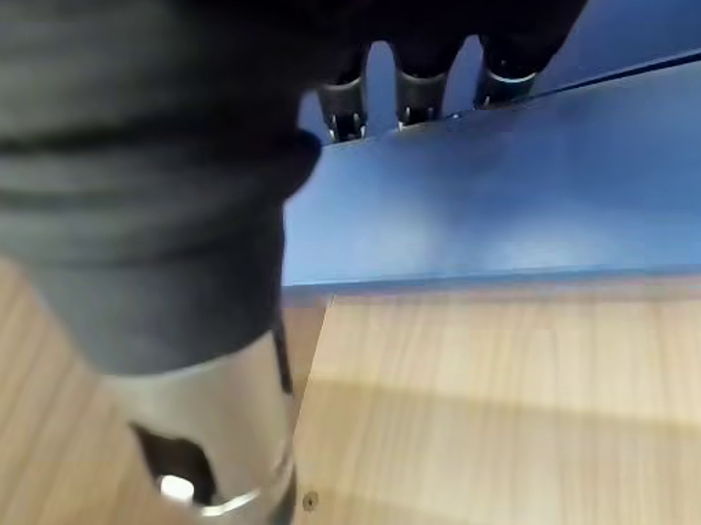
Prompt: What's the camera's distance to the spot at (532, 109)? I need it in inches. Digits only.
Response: 4.5

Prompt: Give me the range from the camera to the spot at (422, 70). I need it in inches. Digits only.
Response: 5.1

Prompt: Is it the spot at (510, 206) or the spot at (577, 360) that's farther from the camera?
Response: spot at (577, 360)

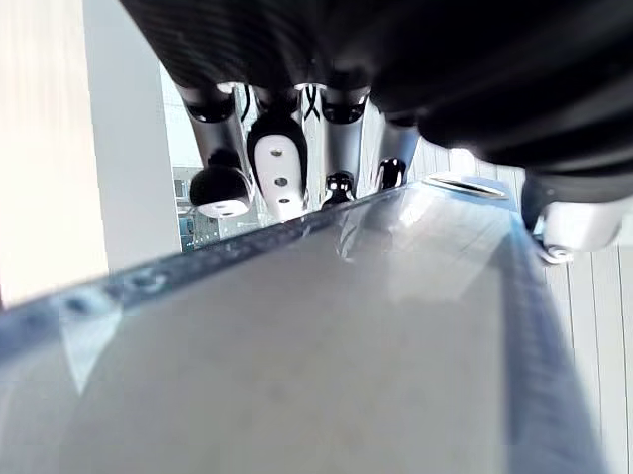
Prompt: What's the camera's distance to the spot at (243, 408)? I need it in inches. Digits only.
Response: 2.4

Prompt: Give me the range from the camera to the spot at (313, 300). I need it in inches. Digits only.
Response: 3.0

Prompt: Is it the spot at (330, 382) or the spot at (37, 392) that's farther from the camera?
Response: spot at (330, 382)

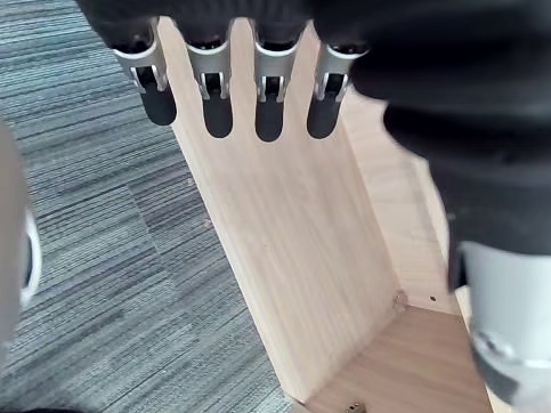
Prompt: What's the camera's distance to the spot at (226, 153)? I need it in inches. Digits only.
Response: 24.3

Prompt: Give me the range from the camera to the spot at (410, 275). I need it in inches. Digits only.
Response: 32.1

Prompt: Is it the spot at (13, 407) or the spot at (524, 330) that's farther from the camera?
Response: spot at (13, 407)

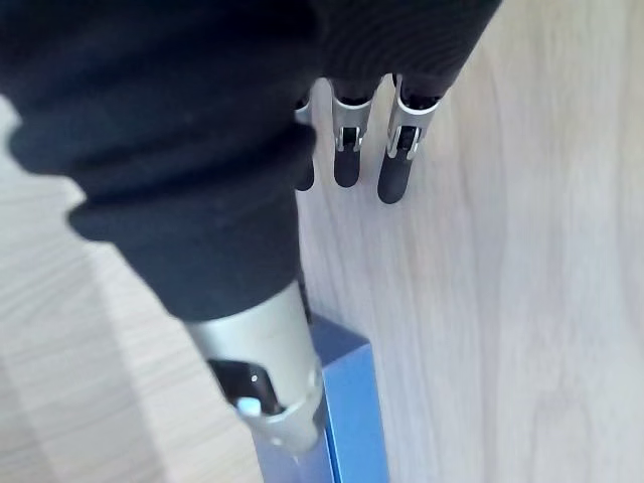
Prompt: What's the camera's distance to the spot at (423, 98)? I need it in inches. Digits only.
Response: 4.2

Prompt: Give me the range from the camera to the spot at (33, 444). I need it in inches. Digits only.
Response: 11.9

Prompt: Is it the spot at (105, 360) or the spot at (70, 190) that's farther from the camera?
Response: spot at (105, 360)

